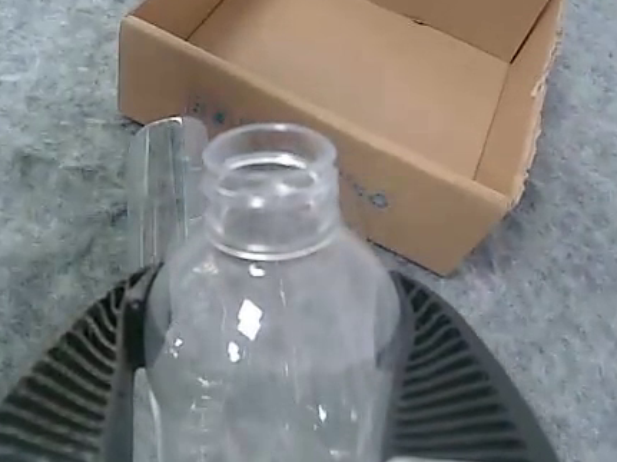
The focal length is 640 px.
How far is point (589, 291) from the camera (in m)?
0.254
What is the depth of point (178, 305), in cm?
10.9
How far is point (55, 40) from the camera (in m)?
0.284
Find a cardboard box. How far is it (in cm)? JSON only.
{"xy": [331, 16], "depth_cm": 32.6}
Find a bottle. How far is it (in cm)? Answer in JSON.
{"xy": [274, 313], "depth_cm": 10.3}
